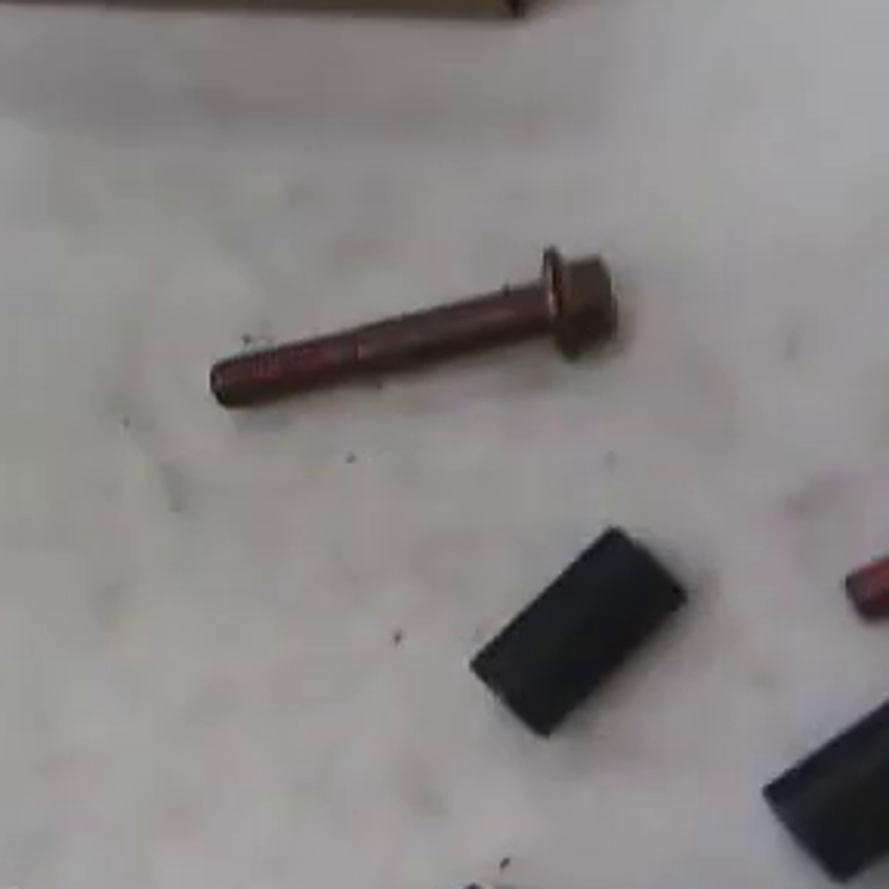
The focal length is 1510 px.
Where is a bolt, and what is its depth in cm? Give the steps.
Location: (566, 307)
Opposite edges: (264, 349), (615, 297)
Apparent size = √((615 − 264)² + (349 − 297)²) = 355 px
Real size ≈ 6.4 cm
Depth = focal length × real size ÷ apparent size = 1510 × 6.4 ÷ 355 = 27.2 cm
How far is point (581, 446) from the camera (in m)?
0.26
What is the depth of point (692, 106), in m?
0.27
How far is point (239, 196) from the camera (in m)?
0.30
